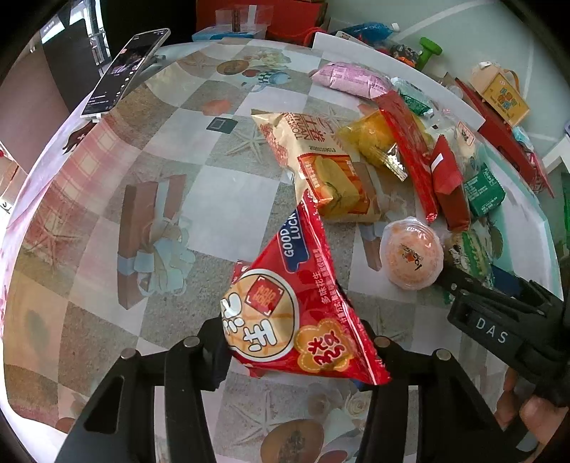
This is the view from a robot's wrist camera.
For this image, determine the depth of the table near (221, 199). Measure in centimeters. Around 14.7 centimetres
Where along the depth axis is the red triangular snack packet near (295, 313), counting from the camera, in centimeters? Around 7.1 centimetres
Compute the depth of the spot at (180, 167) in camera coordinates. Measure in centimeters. Around 15.1 centimetres
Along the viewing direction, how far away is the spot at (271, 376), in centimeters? Around 11.3 centimetres
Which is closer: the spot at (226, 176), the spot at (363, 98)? The spot at (226, 176)
